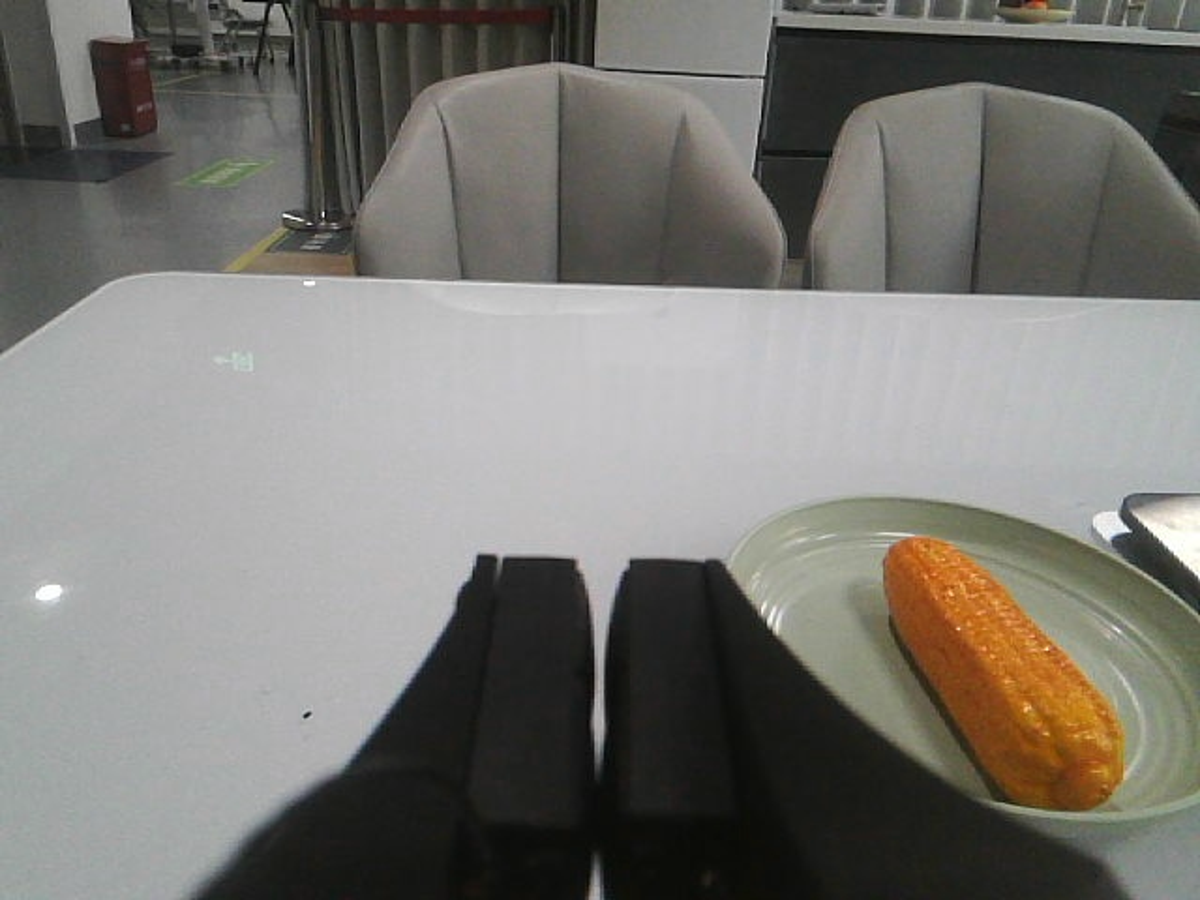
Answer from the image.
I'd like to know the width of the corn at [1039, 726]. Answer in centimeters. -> ~4.5 cm
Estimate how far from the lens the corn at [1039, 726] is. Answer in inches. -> ~11.8 in
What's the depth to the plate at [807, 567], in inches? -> ~16.9 in
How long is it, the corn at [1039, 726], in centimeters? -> ~12.4 cm
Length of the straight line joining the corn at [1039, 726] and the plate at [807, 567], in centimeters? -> ~14.0 cm
